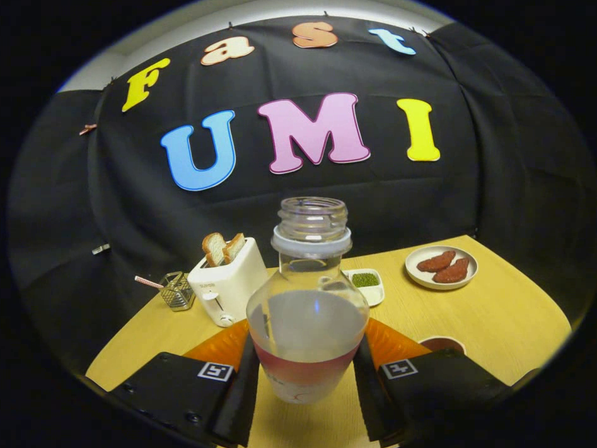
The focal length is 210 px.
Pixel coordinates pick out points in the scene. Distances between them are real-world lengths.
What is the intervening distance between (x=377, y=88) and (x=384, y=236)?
26.16 inches

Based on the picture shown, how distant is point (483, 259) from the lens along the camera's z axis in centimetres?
40.0

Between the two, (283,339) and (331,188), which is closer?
(283,339)

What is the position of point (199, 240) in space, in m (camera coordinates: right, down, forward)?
(-0.374, 0.066, 0.715)

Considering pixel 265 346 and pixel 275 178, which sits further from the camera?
pixel 275 178

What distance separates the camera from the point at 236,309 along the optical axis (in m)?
0.364

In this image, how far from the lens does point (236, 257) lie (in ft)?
1.312

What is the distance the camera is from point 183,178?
0.649 metres

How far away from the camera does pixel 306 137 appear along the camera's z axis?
0.625 meters

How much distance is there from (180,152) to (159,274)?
607 mm

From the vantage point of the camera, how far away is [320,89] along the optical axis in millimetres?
573

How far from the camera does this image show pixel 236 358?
8.1 cm

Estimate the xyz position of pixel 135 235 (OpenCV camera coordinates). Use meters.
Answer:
(-0.726, 0.047, 0.701)

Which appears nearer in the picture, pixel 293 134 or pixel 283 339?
pixel 283 339

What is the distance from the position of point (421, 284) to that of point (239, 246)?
435 mm

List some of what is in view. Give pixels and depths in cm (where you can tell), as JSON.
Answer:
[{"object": "white toaster", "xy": [228, 285], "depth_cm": 34.5}, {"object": "dark cup", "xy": [442, 343], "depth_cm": 16.8}, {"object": "small wire basket", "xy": [177, 291]}, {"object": "yellow table", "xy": [498, 317]}]

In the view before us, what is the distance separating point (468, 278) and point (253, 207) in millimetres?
669

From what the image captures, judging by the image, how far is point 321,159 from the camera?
2.130 ft
